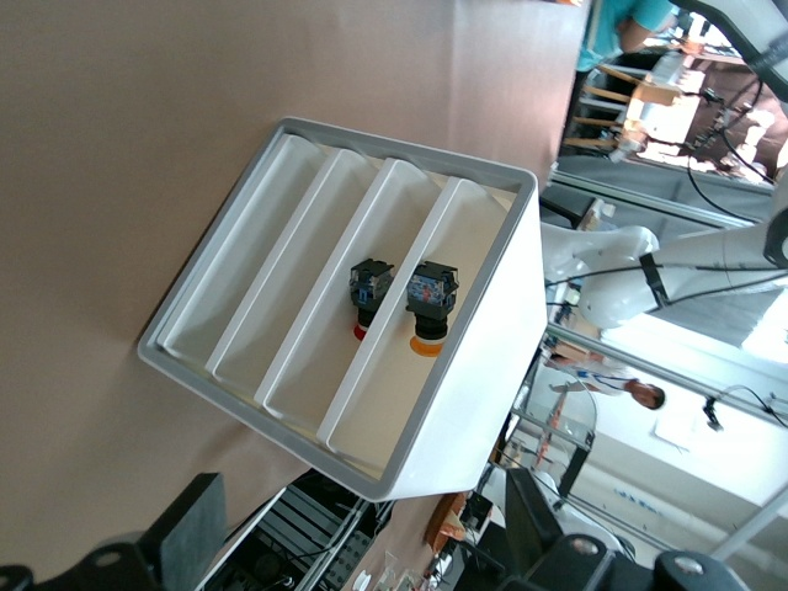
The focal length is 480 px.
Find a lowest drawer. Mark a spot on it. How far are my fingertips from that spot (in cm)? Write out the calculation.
Where the fingertips would meet: pixel (367, 481), depth: about 16.4 cm
Lowest drawer: pixel (227, 264), depth: about 48.7 cm
Forward = object depth - fingertip depth = 48.7 - 16.4 = 32.3 cm
Right of the fingertips: about -16.4 cm
Down from the fingertips: about -10.0 cm
Total distance = sqrt(forward^2 + right^2 + down^2) = sqrt(32.3^2 + (-16.4)^2 + (-10.0)^2) = 37.6 cm
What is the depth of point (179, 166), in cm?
42.8
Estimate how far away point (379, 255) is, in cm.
46.2
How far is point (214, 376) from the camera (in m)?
0.429
